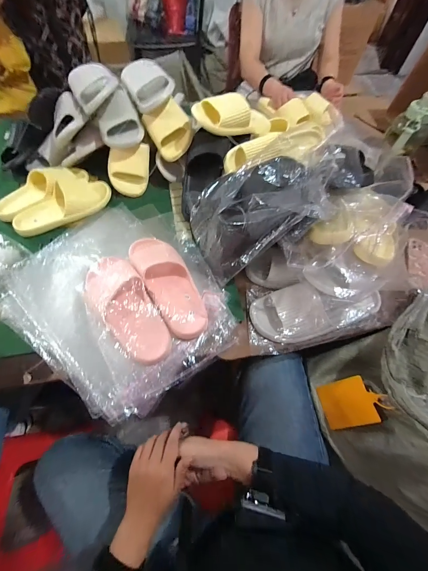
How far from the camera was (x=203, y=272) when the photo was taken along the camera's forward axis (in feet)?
1.88

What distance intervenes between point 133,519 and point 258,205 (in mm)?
539

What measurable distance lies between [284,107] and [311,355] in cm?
79.5

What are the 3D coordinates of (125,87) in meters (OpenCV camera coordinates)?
(-0.218, -0.487, 0.625)

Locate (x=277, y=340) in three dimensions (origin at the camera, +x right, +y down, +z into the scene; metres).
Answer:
(0.136, 0.118, 0.545)

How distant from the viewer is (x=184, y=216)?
25.76 inches

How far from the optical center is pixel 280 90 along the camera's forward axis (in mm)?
884

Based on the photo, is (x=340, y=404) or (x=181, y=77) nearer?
(x=340, y=404)

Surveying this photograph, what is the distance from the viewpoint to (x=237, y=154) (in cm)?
60.3

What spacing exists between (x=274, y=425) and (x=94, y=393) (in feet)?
1.17

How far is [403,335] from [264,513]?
0.42 metres

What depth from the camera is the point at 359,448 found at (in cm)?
49.5

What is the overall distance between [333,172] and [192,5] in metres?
1.97

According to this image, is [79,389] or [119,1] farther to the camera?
[119,1]

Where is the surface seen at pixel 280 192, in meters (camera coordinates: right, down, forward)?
(0.127, -0.177, 0.483)

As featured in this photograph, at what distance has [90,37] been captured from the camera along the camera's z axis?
100.3 cm

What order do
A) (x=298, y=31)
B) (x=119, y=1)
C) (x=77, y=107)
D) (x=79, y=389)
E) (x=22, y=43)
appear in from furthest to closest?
(x=119, y=1), (x=298, y=31), (x=22, y=43), (x=77, y=107), (x=79, y=389)

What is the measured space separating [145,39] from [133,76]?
156.9cm

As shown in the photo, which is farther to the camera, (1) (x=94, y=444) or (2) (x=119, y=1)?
(2) (x=119, y=1)

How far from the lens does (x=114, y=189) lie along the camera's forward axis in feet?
2.28

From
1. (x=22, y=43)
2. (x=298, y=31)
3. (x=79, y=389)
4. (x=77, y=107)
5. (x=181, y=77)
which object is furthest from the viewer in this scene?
(x=181, y=77)

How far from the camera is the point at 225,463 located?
389mm

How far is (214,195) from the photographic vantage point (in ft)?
1.86
